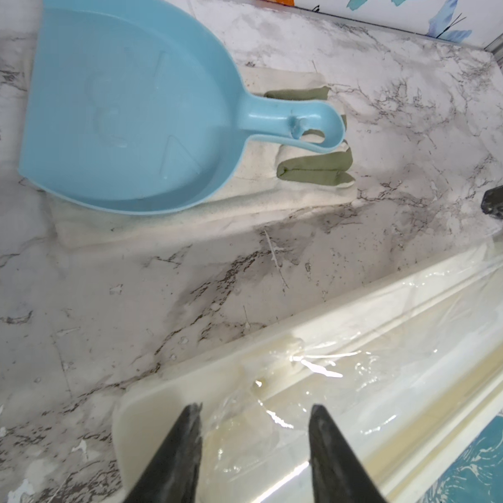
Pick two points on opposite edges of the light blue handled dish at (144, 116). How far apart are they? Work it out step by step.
Real size ~ 20.8 cm
Edge pixels: (30, 91), (343, 134)
Apparent size = sqrt((343 - 30)**2 + (134 - 91)**2) = 316 px
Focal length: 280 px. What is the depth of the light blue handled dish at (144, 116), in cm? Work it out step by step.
Distance = focal length * real size / apparent size = 280 * 20.8 / 316 = 18.4 cm
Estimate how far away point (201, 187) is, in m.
0.193
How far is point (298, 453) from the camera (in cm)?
13.4
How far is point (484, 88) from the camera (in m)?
0.480
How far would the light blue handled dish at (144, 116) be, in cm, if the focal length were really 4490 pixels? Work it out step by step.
Distance = focal length * real size / apparent size = 4490 * 20.8 / 316 = 295.5 cm
